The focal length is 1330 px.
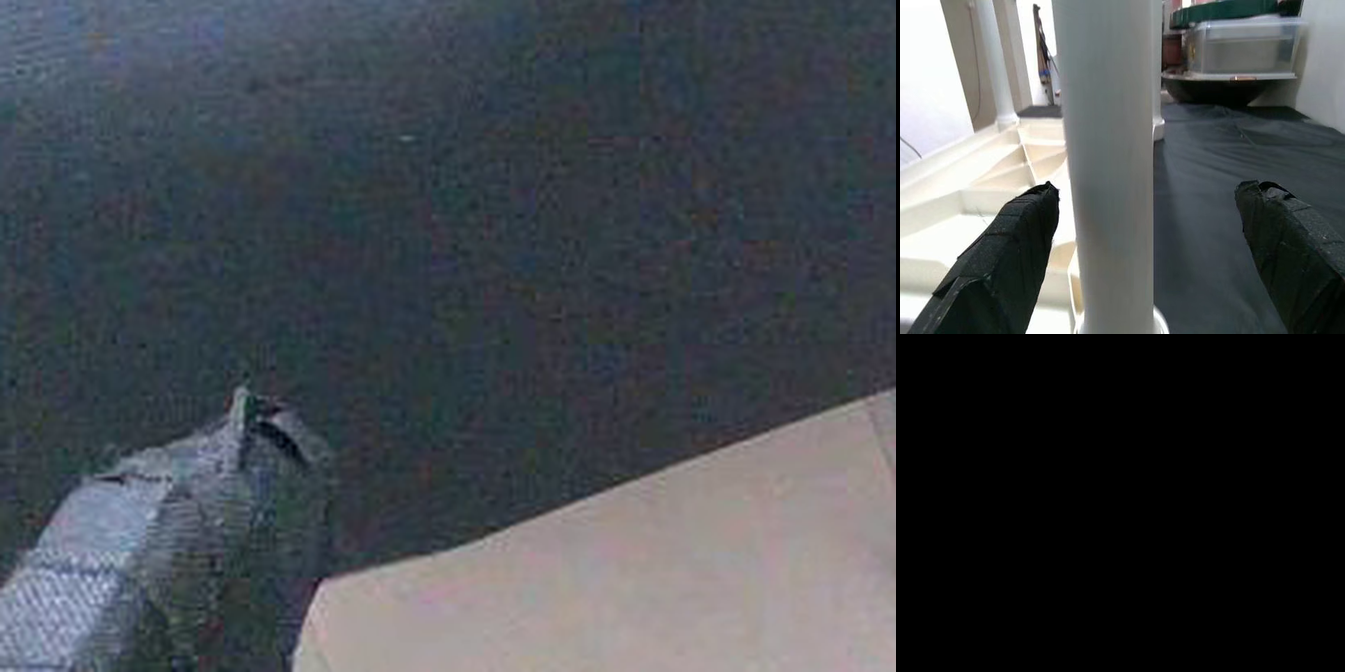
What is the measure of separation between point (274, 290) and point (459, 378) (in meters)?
0.036

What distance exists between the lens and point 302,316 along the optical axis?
202 mm

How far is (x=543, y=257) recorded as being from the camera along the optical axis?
0.208 m

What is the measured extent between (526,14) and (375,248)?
41 mm

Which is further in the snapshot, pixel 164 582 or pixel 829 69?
pixel 829 69

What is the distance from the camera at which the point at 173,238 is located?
0.619ft

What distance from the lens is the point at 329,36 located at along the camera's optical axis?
0.585 feet

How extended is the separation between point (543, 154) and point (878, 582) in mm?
751

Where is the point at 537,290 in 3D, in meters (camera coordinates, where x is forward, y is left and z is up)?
(0.211, -0.015, 0.007)

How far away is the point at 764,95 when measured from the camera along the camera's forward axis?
0.202 m

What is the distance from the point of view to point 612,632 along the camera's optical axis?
871 mm

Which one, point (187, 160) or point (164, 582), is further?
point (187, 160)

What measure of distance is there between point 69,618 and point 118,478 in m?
0.015

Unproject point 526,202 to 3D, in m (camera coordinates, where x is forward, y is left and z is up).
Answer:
(0.201, -0.012, 0.020)

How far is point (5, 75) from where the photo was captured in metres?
0.172

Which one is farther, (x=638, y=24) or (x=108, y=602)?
(x=638, y=24)

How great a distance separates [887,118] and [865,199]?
0.052 feet

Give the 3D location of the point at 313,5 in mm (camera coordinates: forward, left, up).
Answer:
(176, 17, 44)

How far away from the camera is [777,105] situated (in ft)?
0.668

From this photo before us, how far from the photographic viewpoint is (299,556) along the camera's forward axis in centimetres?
10.1
